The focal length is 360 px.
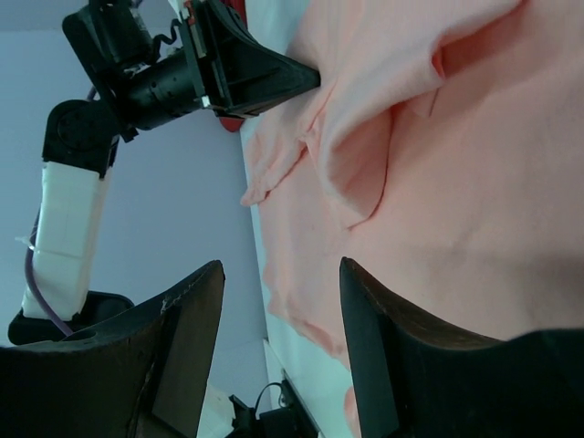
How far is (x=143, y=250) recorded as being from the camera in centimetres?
78.9

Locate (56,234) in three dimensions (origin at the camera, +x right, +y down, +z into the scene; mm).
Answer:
(-248, 14, 373)

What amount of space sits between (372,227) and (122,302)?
341mm

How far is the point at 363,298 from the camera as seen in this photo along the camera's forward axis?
10.1 cm

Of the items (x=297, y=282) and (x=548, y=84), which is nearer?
(x=548, y=84)

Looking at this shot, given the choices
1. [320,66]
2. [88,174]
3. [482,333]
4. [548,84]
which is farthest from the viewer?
[88,174]

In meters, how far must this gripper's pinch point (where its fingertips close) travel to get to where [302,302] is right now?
0.303

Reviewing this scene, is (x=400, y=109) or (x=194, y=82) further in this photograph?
(x=194, y=82)

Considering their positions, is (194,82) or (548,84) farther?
(194,82)

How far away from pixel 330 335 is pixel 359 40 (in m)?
0.269

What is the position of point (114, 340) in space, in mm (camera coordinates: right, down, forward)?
(-35, 23, 70)

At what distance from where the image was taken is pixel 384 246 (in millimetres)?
244

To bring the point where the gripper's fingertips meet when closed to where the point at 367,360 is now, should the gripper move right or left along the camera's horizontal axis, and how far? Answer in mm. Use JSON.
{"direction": "right", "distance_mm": 25}

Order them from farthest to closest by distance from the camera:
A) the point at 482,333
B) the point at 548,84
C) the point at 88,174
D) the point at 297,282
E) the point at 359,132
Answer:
1. the point at 297,282
2. the point at 88,174
3. the point at 359,132
4. the point at 482,333
5. the point at 548,84

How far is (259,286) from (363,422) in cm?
76.5

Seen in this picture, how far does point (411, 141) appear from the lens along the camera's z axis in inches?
7.99

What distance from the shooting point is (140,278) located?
791 millimetres

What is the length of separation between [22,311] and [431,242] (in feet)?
1.391

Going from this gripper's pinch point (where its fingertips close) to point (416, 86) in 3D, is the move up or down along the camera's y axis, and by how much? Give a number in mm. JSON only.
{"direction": "up", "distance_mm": 79}

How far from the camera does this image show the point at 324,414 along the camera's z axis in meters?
0.460

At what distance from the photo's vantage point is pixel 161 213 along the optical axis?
79.3 cm

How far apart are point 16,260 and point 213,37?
2.266 ft

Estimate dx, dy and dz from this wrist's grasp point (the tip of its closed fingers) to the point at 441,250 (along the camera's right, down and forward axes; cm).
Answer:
(7.9, -0.5, 3.2)

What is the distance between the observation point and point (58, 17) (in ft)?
2.235

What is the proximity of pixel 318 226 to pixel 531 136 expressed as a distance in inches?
10.04

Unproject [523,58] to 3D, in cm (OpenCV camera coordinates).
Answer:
(8.0, -5.7, 12.5)

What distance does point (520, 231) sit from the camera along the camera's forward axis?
0.435 ft
